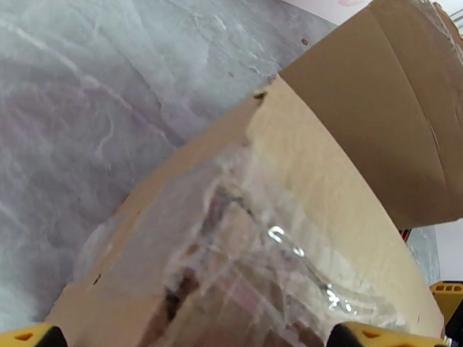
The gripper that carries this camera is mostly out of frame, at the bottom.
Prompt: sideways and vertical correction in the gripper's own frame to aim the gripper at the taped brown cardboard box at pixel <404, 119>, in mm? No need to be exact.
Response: 200 to the right / 25 up

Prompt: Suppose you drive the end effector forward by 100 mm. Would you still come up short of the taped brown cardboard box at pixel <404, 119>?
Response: Yes

